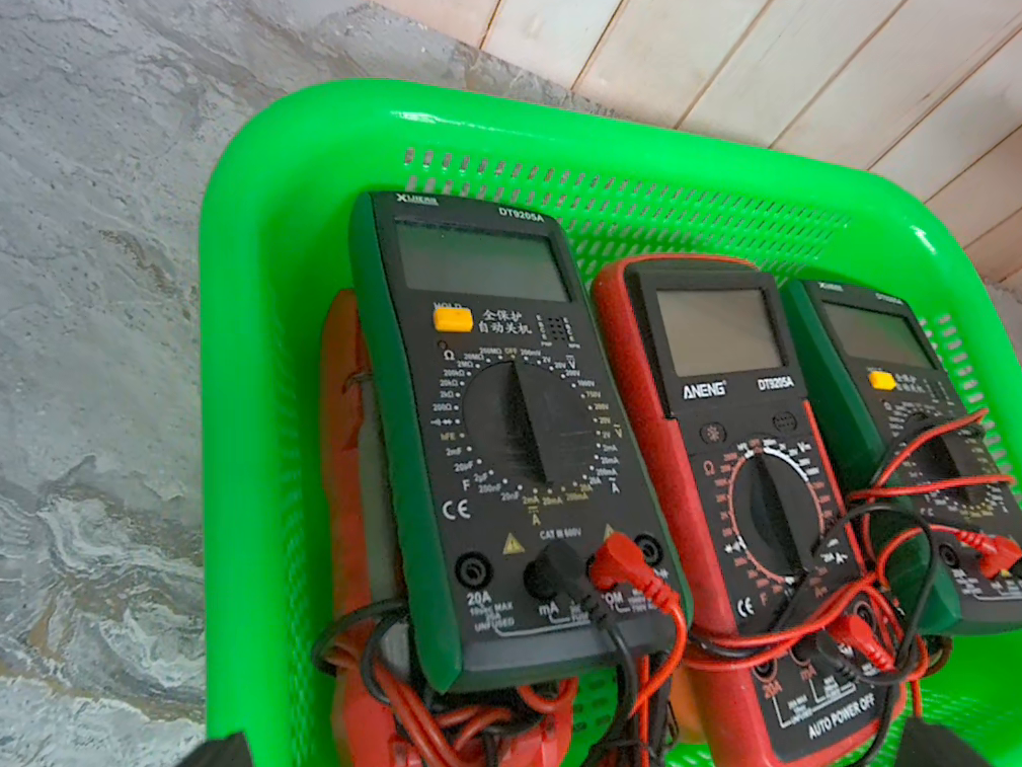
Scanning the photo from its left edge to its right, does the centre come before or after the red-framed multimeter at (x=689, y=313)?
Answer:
before
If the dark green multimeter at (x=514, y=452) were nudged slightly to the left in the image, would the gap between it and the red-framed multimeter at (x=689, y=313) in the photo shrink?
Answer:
no
